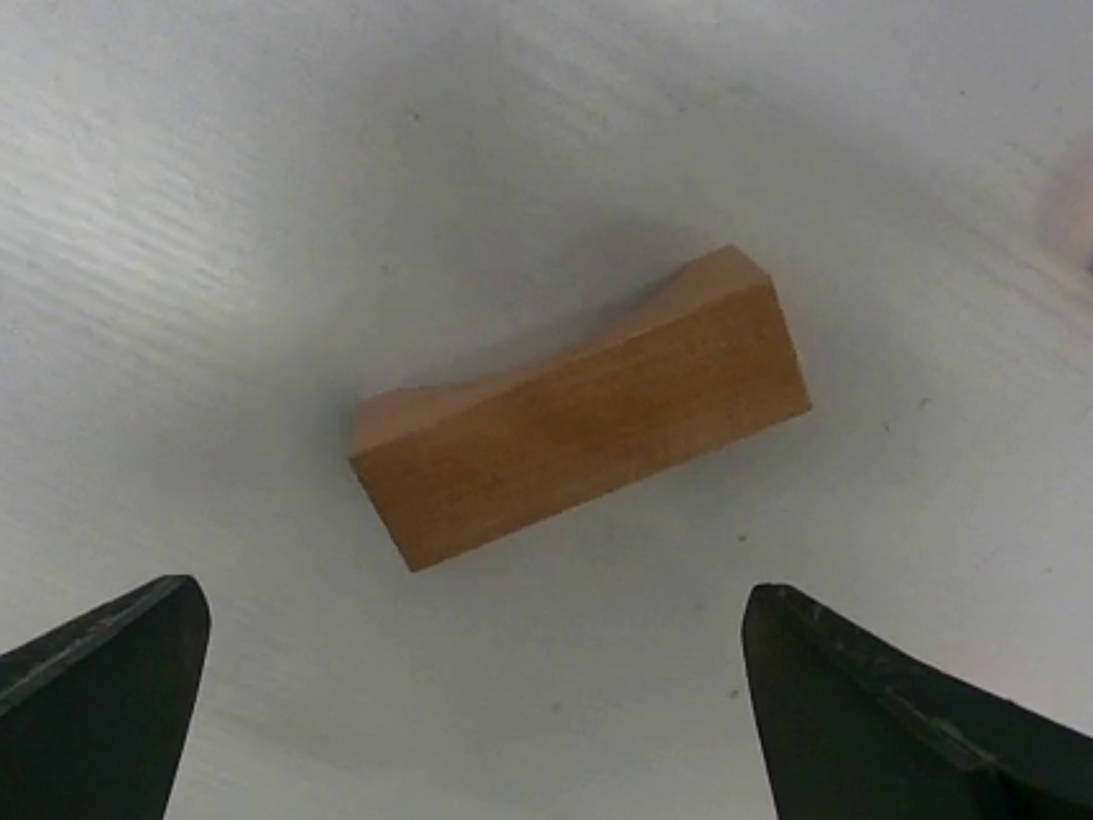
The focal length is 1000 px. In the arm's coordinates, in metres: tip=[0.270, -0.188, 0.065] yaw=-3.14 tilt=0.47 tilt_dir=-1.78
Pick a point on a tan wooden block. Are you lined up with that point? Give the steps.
Tan wooden block: pixel (460, 466)
Going straight down, the gripper lands at: (465, 532)
Offset right in the image ≈ -0.001 m
Offset up in the image ≈ 0.012 m
Image right, in the arm's axes = (cos(yaw), sin(yaw)) = (cos(-3.14), sin(-3.14)) = (-1.000, -0.002)
Image up, in the arm's axes = (-sin(yaw), cos(yaw)) = (0.002, -1.000)
Move = offset right × image right + offset up × image up = -0.001 × (-1.000, -0.002) + 0.012 × (0.002, -1.000) = (0.001, -0.012) m
Goal = tip + move = (0.270, -0.188) + (0.001, -0.012) = (0.271, -0.200) m
Distance to move = √(0.001² + (-0.012)²) = 0.012 m
Lined up (within 0.02 m)? 0.012 < 0.02, so yes
